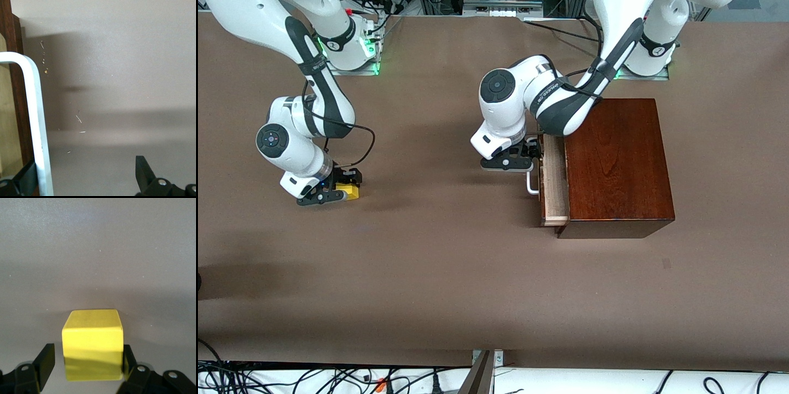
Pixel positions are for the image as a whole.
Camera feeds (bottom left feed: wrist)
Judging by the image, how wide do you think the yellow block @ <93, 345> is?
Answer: Around 4.9 cm across.
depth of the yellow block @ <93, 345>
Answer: Roughly 13.2 cm.
